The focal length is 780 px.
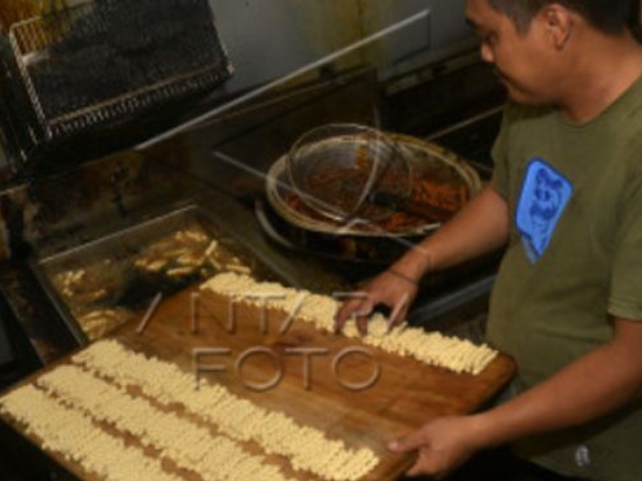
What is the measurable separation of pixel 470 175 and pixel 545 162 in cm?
119

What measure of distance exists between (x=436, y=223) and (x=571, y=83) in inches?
46.4

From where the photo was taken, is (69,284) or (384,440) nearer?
(384,440)

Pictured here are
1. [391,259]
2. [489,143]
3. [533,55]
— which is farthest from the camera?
[489,143]

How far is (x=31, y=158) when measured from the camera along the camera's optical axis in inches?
106

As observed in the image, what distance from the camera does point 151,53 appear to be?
8.50 feet

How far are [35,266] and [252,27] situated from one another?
1519 millimetres

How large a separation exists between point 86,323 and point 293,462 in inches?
45.8

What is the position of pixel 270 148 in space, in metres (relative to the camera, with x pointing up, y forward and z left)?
(0.40, 3.35, 0.22)

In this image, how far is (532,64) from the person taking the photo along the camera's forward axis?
153 cm

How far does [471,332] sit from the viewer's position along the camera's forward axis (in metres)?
2.55

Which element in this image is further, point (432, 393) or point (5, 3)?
point (5, 3)

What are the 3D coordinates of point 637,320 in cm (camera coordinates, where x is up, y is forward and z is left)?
(-15, 146, -58)

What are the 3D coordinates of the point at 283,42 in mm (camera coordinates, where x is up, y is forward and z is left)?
(948, 3658, 180)

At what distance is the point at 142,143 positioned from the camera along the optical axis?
2982mm

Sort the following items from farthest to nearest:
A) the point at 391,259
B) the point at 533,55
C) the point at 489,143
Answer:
the point at 489,143 → the point at 391,259 → the point at 533,55

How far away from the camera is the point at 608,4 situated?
145 cm

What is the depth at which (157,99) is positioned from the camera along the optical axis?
2.58 metres

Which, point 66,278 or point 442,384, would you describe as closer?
point 442,384

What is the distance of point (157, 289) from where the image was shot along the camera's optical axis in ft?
8.82

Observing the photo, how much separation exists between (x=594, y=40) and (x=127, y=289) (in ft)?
5.85

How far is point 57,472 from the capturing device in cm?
172

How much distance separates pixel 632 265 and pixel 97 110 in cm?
174
